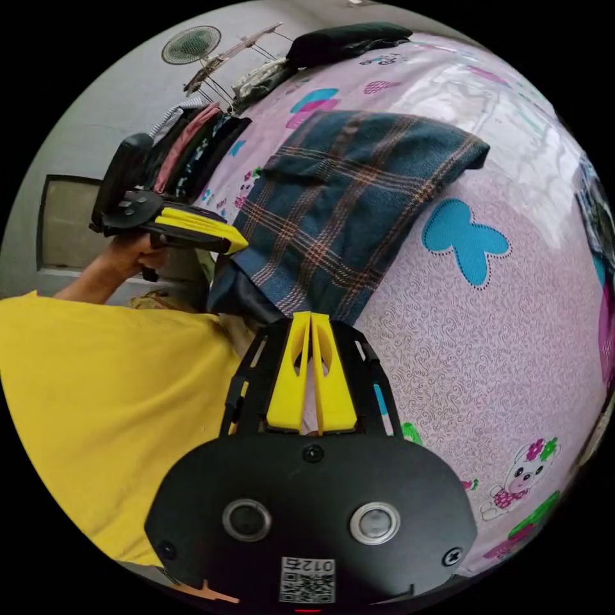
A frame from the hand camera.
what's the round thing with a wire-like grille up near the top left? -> a fan
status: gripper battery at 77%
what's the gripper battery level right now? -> 77%
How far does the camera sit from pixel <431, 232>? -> 15.4 cm
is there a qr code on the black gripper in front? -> yes, there's a qr code label on it.
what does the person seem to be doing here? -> they seem to be folding clothes on a bed using hand-held grippers.
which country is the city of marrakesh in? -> marrakesh is in morocco.
